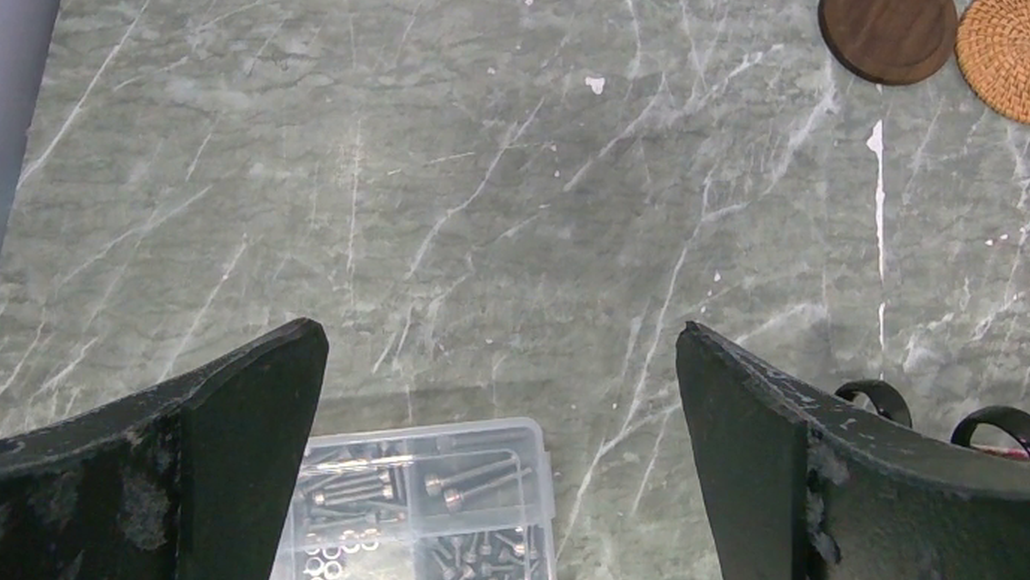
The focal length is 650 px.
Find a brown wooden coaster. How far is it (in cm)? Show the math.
Location: (887, 8)
Edge pixels: (819, 18), (956, 18)
Size in pixels = 956 - 819 = 137 px
Real size ≈ 9.0 cm
Depth = focal length · real size / size in pixels = 650 · 9.0 / 137 = 42.7 cm
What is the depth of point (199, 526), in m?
0.092
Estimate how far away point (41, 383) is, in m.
0.345
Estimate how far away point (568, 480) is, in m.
0.356
